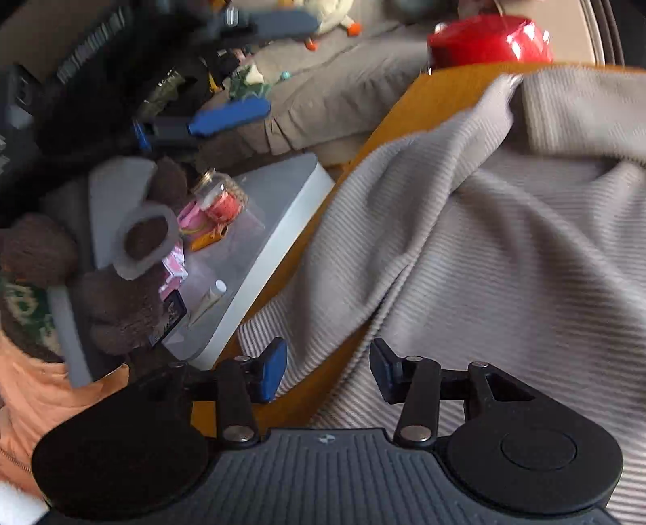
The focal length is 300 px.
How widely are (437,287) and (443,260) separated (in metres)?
0.019

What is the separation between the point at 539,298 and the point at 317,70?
151.9 centimetres

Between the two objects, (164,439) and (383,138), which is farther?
(383,138)

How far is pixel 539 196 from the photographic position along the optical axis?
16.1 centimetres

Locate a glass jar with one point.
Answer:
[218, 198]

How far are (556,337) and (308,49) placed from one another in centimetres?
188.1

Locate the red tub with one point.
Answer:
(489, 36)

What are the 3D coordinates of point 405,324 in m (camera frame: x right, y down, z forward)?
(0.050, 0.038, 0.177)

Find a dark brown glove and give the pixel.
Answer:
(118, 282)

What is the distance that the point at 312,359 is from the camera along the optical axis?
198 mm

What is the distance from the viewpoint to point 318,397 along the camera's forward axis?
0.193 metres

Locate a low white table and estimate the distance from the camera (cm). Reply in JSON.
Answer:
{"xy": [279, 230], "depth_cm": 63.9}

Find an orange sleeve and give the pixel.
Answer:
[41,404]

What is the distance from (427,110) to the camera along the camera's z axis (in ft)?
1.105

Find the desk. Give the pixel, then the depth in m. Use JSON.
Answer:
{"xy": [420, 101], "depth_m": 0.361}

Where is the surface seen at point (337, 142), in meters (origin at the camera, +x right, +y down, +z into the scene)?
(0.059, -0.514, 1.228)

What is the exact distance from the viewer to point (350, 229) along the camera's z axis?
0.734 ft

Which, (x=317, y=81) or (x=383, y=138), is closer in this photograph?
(x=383, y=138)

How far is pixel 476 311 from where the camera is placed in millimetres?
153

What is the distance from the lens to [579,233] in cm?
12.8

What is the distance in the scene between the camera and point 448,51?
1.255ft

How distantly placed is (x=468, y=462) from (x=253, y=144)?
1709 millimetres
